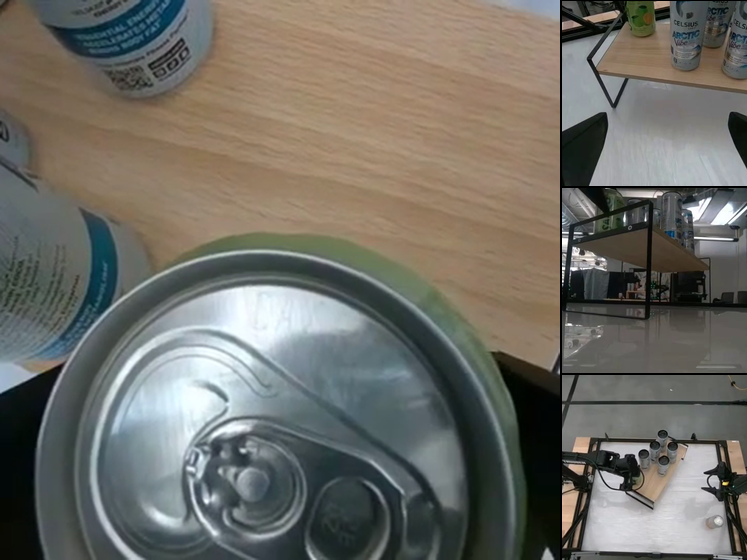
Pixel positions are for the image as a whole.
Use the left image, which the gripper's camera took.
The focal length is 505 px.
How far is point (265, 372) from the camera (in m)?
0.07
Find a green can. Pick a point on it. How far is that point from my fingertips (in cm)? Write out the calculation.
Where the fingertips would meet: at (287, 373), depth ≈ 11.0 cm
Green can: at (276, 420), depth ≈ 6.8 cm
Ahead = object depth - fingertip depth = 6.8 - 11.0 = -4.2 cm
Right of the fingertips ≈ -0.5 cm
Down from the fingertips ≈ -0.1 cm
Distance = √(ahead² + right² + down²) = √((-4.2)² + (-0.5)² + (-0.1)²) = 4.2 cm
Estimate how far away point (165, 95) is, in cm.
20.8
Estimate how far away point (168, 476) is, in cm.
7.0
